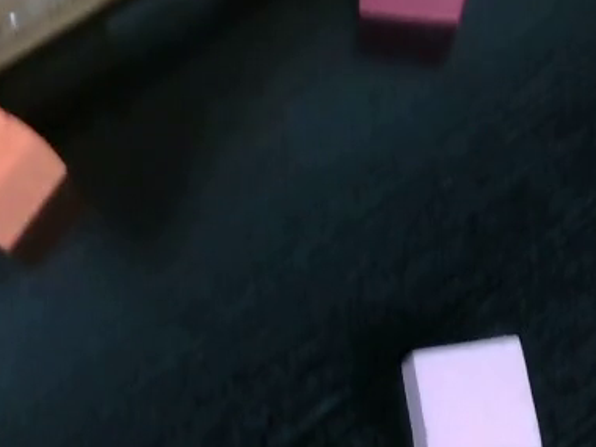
**Question:** Find the depth of the point at x=560, y=152.
**Answer:** 0.350 m

**Question:** Tell me the distance between the camera and the point at x=383, y=344.
**Answer:** 0.330 m

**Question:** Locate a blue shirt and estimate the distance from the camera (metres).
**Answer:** I can't spot any blue shirt.

